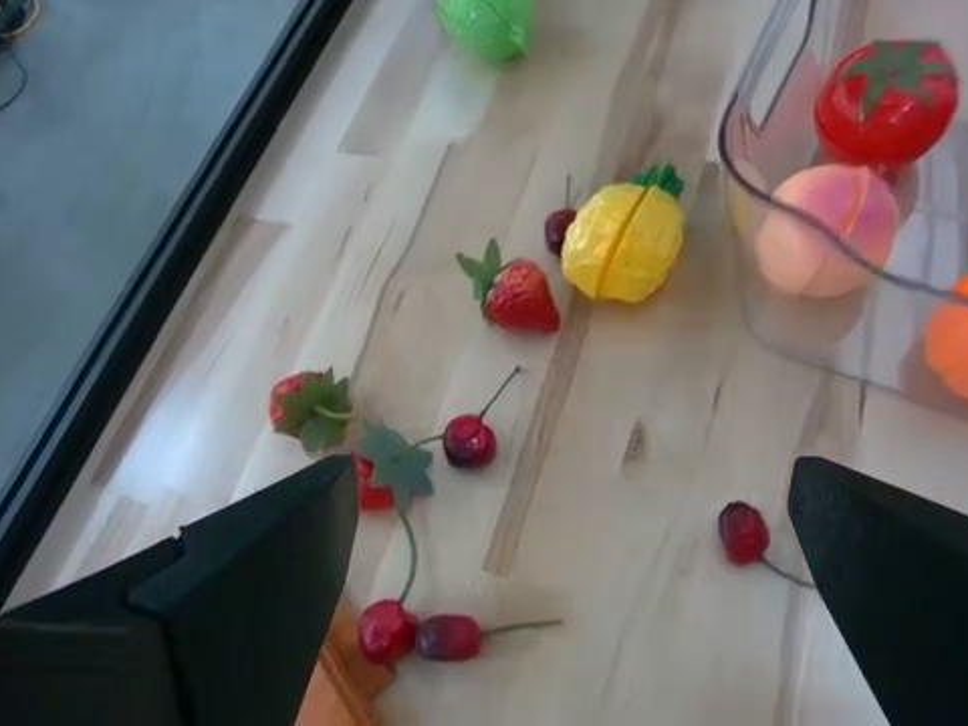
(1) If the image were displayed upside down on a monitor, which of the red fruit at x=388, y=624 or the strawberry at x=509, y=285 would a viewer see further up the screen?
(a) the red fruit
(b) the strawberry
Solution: (a) the red fruit
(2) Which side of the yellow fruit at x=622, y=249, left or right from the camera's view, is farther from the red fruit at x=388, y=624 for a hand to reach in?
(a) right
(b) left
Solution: (a) right
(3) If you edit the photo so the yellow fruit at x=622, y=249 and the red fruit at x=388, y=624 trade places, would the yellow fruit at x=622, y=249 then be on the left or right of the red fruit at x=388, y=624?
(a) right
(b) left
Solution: (b) left
